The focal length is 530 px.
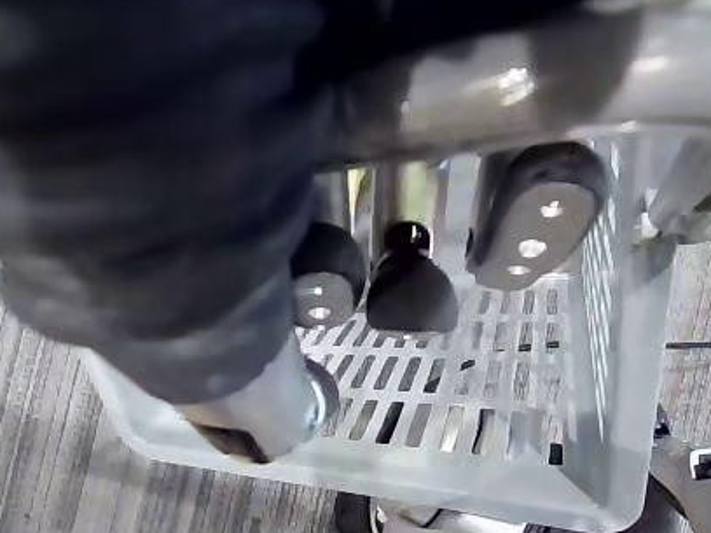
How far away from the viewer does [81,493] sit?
65.9 cm

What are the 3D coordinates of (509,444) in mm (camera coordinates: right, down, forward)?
(67, 77, 228)

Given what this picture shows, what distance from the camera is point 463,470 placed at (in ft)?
0.705

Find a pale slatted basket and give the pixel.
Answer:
[596, 364]

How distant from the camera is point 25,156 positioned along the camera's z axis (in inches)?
1.95

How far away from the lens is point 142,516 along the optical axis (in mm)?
652

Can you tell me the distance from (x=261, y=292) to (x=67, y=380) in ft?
2.479

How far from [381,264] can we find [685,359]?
73.7 centimetres

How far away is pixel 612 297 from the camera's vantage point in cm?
19.1

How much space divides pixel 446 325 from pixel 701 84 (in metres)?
0.076

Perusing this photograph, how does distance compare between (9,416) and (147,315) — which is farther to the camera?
(9,416)

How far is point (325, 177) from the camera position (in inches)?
3.87

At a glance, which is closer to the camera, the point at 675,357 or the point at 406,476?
the point at 406,476

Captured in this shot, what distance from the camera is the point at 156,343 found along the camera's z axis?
0.068 m

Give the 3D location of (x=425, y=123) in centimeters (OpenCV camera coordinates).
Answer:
(0.8, -1.7, 6.8)

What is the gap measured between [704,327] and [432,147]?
802 mm

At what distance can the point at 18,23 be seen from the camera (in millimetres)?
43
